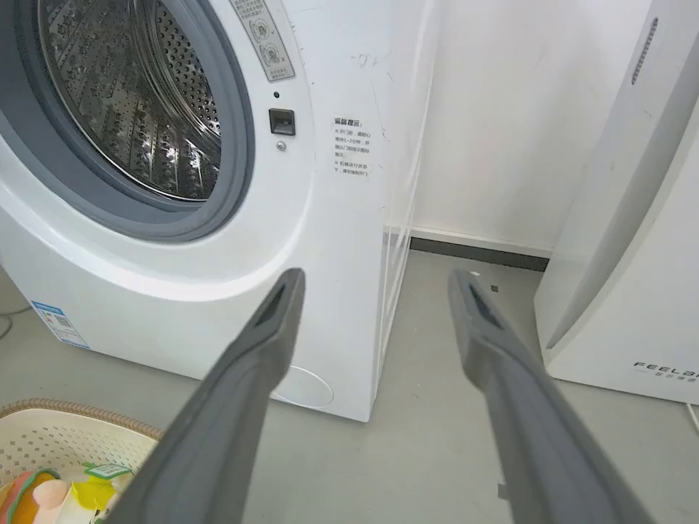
- Which of these is closer to the viewer: the spot at (31, 466) or the spot at (685, 54)?
- The spot at (685, 54)
- What's the camera depth reading for the spot at (12, 217)?
- 48.8 centimetres
- Please report the distance between the lens and the spot at (60, 402).
- 46.0 centimetres
- From the camera, how far is the spot at (143, 295)?
- 51.3 centimetres
- What is the distance between the camera and the spot at (179, 220)?
- 43.2 centimetres
- From the spot at (12, 217), how far is the spot at (60, 402)?
- 25.5 centimetres
